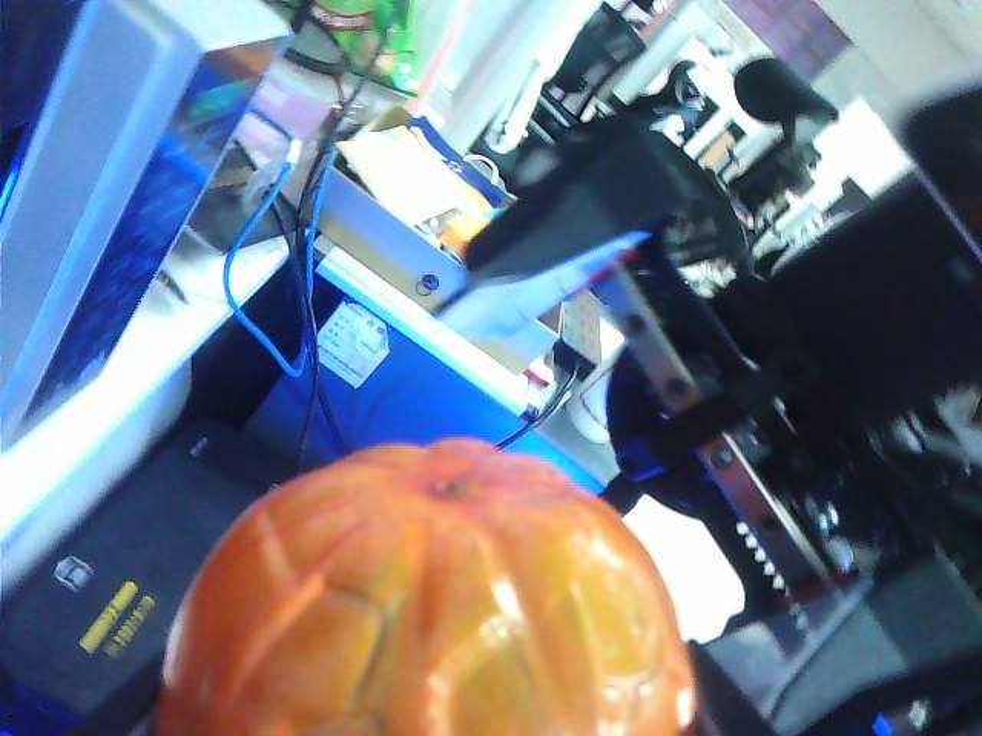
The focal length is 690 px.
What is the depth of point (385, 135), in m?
0.777
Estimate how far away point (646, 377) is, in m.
0.191
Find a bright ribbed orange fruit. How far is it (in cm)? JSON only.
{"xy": [428, 607], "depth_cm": 7.5}
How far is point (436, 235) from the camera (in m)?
0.760
